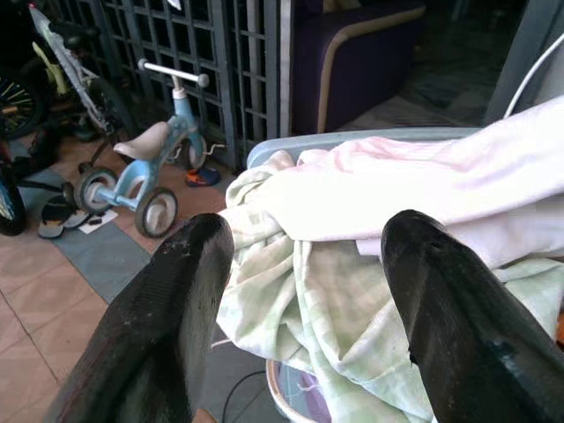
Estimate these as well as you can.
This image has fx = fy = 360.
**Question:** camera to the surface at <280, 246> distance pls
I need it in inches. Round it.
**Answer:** 12 inches.

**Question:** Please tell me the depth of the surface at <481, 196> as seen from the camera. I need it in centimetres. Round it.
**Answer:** 24 centimetres.

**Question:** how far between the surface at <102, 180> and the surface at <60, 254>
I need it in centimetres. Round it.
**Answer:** 27 centimetres.

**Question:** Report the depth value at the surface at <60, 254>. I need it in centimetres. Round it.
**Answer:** 111 centimetres.

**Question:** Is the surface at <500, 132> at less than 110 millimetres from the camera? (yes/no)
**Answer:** No.

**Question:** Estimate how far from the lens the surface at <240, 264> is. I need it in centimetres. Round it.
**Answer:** 29 centimetres.

